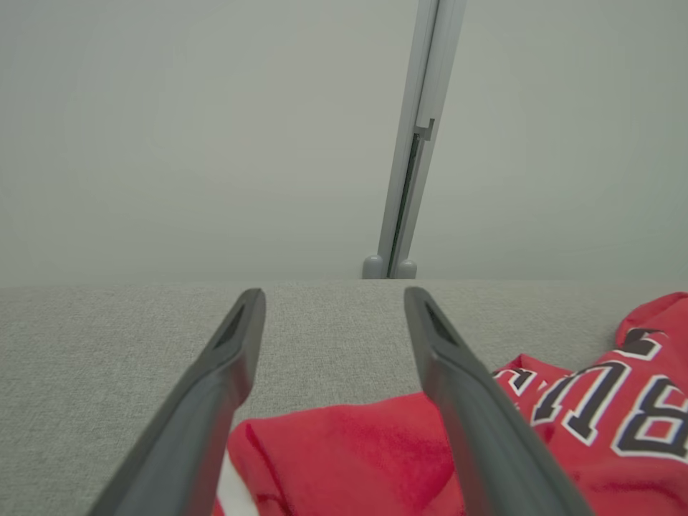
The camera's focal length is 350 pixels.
Check which of the garment seen at 643,416 and the grey upright post seen at 417,136 is farther from the camera. -> the grey upright post
Tell which is farther away: the surface at 433,36 or the surface at 221,427. -> the surface at 433,36
does the surface at 681,315 exceed 50 cm in distance from the camera -> no
